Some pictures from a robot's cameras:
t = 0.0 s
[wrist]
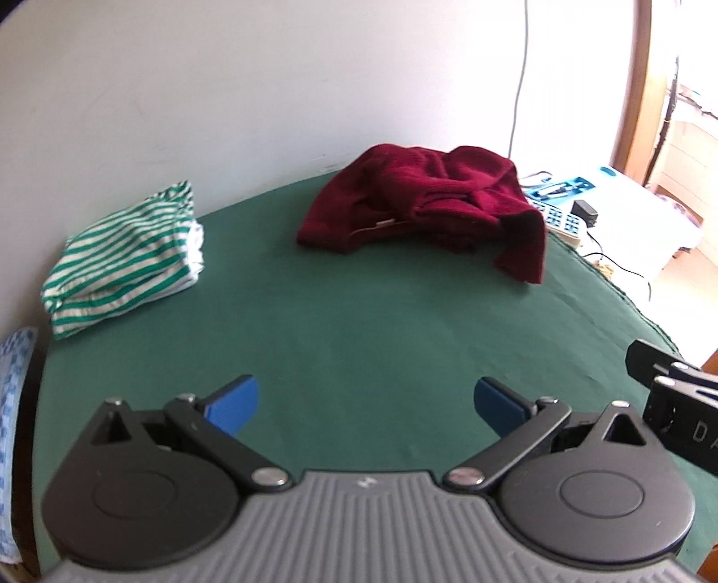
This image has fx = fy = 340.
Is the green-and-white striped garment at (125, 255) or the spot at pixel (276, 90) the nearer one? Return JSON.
{"estimate": "green-and-white striped garment at (125, 255)"}

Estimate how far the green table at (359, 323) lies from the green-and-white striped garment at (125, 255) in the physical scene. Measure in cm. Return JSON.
{"estimate_cm": 29.9}

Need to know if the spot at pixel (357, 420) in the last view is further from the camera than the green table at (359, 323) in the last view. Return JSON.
{"estimate": false}

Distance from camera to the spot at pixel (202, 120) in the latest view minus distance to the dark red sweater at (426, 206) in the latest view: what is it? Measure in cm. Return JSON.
{"estimate_cm": 8.4}

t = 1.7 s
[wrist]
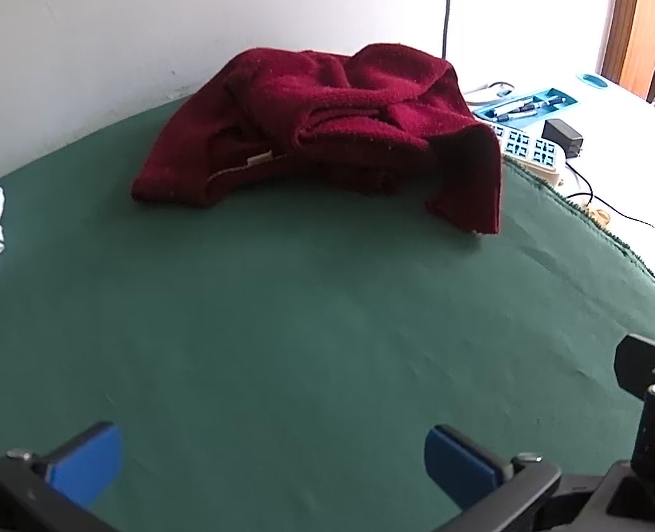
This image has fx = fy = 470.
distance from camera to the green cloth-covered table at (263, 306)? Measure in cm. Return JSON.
{"estimate_cm": 29.1}

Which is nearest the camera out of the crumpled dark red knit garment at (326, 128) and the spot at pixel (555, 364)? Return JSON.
{"estimate": "spot at pixel (555, 364)"}

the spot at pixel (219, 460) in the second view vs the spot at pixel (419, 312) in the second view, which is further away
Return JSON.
{"estimate": "spot at pixel (419, 312) in the second view"}

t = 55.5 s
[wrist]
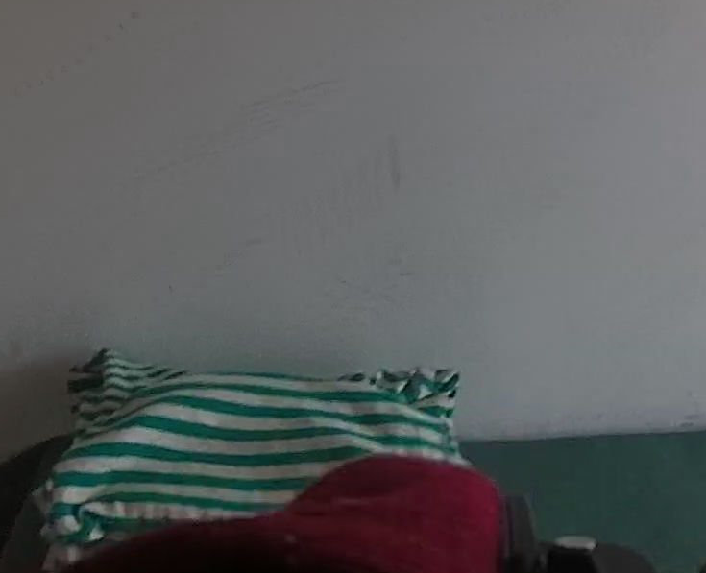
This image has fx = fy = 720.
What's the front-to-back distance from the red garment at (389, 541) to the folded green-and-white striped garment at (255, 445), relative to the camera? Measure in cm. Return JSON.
{"estimate_cm": 33.6}

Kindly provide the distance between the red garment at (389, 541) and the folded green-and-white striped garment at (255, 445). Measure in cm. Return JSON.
{"estimate_cm": 34.8}

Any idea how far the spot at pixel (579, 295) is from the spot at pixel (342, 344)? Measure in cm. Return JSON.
{"estimate_cm": 19.1}

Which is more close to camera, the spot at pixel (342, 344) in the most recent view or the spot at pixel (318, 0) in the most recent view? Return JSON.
{"estimate": "spot at pixel (318, 0) in the most recent view"}

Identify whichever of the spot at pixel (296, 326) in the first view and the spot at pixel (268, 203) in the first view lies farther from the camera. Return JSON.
{"estimate": "spot at pixel (268, 203) in the first view"}

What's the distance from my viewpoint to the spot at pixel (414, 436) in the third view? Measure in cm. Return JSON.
{"estimate_cm": 44.6}

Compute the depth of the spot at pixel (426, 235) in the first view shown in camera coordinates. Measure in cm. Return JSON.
{"estimate_cm": 39.9}

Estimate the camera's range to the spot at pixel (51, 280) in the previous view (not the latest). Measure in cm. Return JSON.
{"estimate_cm": 32.1}

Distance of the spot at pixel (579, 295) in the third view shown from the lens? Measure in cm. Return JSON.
{"estimate_cm": 54.3}

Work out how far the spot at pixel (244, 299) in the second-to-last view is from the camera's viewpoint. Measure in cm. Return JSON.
{"estimate_cm": 29.7}

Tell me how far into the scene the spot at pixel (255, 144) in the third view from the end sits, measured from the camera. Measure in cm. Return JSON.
{"estimate_cm": 51.8}

